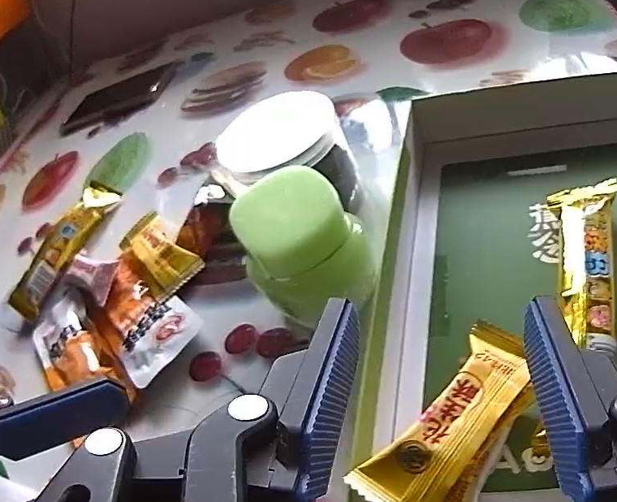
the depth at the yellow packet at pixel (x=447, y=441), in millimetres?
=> about 149 mm
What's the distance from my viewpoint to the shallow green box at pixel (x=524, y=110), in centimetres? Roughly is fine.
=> about 27 cm
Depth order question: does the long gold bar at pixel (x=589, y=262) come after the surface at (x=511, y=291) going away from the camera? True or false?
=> false
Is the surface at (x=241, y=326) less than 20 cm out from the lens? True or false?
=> false
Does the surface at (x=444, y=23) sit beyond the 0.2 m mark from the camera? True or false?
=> true
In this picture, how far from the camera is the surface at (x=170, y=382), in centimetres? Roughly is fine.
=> about 26 cm
